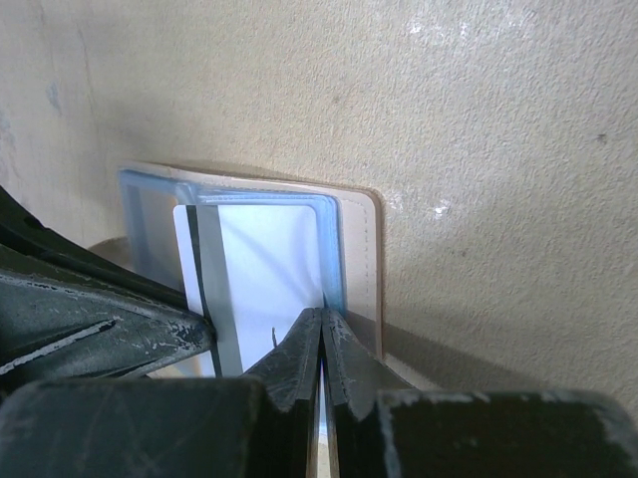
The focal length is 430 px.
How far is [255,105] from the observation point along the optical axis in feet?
0.48

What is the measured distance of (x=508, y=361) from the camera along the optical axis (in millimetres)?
116

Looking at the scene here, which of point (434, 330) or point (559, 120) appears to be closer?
point (559, 120)

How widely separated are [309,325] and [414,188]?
47mm

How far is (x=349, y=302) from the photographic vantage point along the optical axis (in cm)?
14.4

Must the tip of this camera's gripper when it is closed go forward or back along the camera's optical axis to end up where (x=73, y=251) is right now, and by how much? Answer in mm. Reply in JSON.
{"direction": "forward", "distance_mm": 19}

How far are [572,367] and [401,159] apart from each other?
0.07 meters

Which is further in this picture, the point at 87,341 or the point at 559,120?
the point at 87,341

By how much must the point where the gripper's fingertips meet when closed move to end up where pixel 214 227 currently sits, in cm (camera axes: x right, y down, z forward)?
(-4.0, -3.2, 1.1)

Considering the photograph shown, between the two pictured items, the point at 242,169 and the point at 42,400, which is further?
the point at 242,169

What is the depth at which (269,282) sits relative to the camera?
156mm

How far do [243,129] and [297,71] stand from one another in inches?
1.32

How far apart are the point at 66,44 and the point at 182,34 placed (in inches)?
4.03

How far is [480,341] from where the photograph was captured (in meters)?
0.12

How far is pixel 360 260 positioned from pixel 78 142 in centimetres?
20.0

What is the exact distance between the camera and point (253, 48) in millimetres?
140

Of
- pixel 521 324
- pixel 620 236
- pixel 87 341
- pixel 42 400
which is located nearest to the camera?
pixel 42 400

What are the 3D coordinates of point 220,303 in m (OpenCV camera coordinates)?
(-0.038, 0.025, 0.168)

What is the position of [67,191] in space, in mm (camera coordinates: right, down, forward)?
(-166, -31, 288)

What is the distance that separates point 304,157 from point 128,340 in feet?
0.30

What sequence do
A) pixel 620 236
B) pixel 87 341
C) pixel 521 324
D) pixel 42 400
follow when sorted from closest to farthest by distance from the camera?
pixel 42 400 → pixel 620 236 → pixel 521 324 → pixel 87 341

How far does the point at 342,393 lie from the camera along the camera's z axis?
0.08 meters

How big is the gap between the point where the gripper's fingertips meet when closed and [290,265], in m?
0.02

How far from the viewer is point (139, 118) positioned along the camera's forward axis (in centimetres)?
19.9

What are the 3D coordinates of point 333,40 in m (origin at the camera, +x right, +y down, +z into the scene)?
(0.004, -0.055, 0.120)

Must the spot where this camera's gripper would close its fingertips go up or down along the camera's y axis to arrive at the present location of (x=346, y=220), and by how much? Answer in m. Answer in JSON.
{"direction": "up", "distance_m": 0.034}

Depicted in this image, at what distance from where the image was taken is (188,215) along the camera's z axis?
0.16 meters
